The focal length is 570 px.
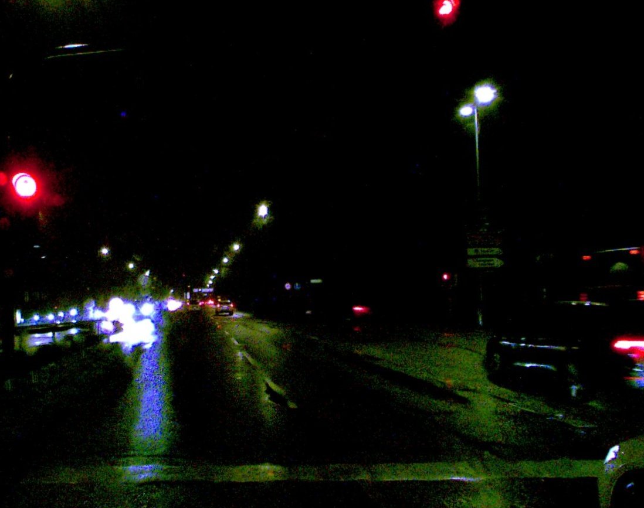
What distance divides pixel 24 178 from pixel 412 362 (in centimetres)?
954

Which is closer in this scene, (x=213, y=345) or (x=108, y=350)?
(x=108, y=350)

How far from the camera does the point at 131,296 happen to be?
4003cm

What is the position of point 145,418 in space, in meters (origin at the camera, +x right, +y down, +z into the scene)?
(-2.29, 2.14, 7.08)

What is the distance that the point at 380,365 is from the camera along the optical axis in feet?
44.5

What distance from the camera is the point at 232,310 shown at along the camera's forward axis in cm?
6062

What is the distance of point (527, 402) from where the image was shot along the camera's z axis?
29.0 ft

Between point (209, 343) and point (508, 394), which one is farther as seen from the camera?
point (209, 343)

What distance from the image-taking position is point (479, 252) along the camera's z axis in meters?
28.0

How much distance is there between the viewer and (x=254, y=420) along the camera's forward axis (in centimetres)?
716

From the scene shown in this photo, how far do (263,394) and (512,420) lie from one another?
3699mm

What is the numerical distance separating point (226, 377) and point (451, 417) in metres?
4.95

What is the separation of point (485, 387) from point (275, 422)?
4.64 meters

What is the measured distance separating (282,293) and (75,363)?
4227 centimetres

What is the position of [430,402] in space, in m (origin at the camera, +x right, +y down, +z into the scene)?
(1.56, 2.20, 8.89)

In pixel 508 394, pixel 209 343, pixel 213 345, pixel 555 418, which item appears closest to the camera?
pixel 555 418

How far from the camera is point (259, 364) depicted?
13.4 m

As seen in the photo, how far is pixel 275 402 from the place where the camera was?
8.50 m

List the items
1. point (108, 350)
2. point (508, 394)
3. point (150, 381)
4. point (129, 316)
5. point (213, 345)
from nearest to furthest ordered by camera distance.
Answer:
1. point (508, 394)
2. point (150, 381)
3. point (108, 350)
4. point (213, 345)
5. point (129, 316)

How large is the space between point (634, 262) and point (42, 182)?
2025cm

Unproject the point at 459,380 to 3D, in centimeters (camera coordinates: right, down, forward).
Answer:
(246, 234, 1125)

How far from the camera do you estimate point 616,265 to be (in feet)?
75.2

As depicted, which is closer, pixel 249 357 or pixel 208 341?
pixel 249 357
